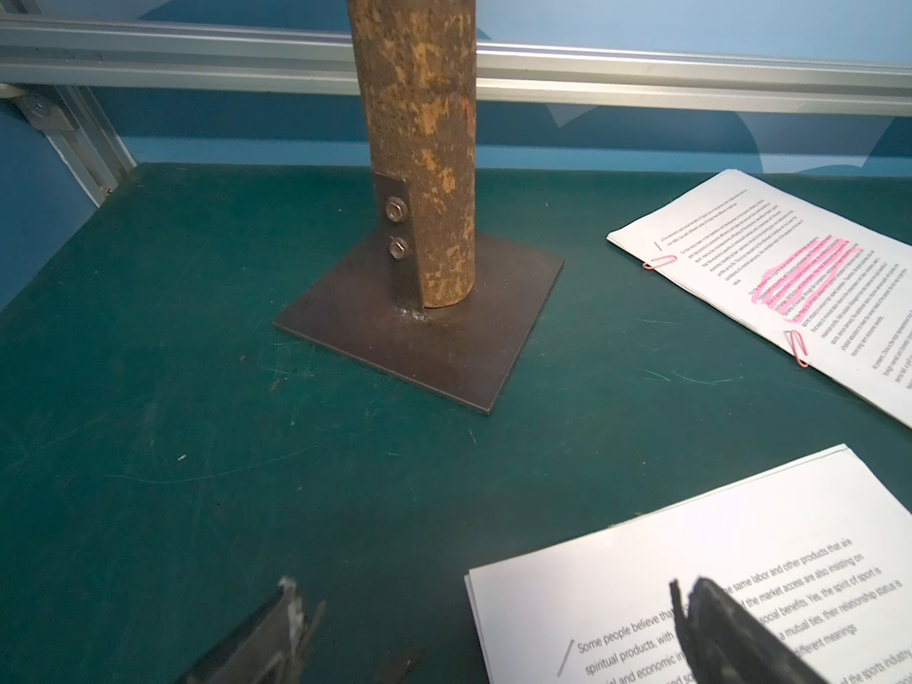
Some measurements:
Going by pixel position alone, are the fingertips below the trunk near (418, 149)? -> Yes
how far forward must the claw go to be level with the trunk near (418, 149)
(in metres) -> About 0.130 m
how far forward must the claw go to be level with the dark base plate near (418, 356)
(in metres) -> About 0.132 m
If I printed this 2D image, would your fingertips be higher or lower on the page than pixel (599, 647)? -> Higher
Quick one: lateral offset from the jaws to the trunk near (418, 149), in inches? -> Left 1.3 in
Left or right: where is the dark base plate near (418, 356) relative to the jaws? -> Left
